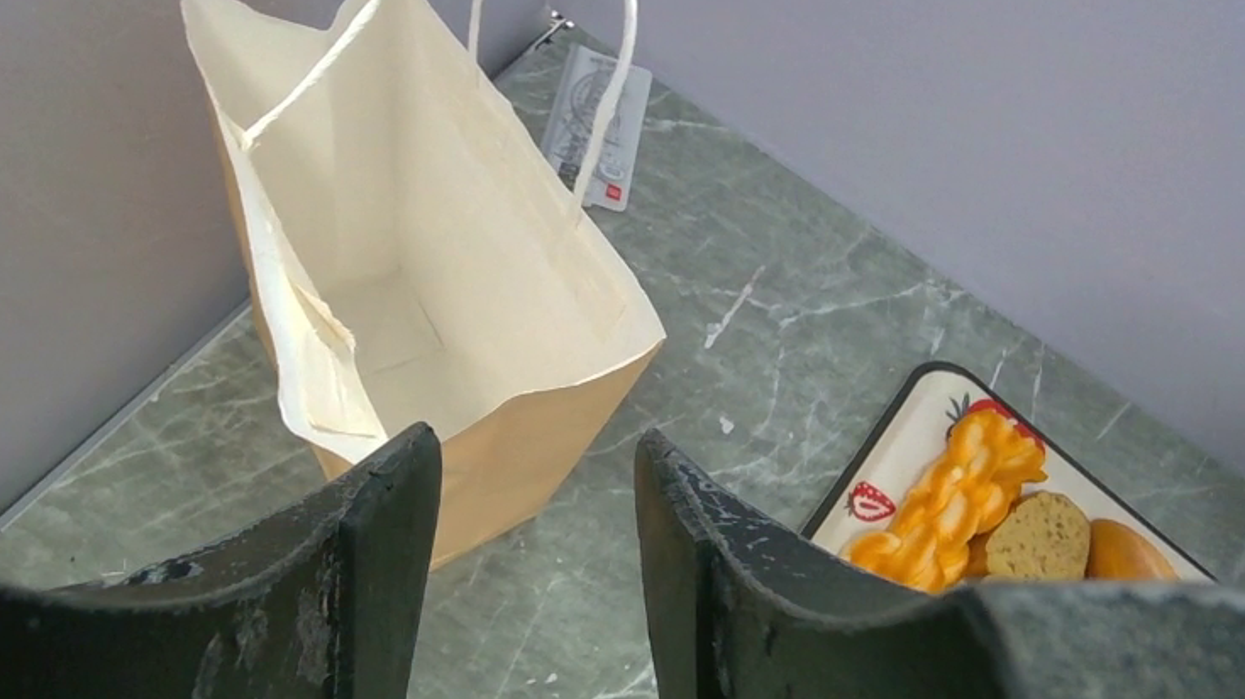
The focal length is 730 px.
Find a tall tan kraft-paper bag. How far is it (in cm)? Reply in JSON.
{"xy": [454, 315], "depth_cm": 48.1}
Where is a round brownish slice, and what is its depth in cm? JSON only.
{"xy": [1039, 544], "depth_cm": 54.1}
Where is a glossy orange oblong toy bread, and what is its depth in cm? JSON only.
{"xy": [959, 501], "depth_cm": 53.4}
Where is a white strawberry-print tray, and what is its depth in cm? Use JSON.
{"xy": [944, 393], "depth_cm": 60.5}
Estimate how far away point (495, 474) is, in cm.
32.7
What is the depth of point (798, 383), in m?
0.587
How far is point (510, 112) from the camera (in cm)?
28.4
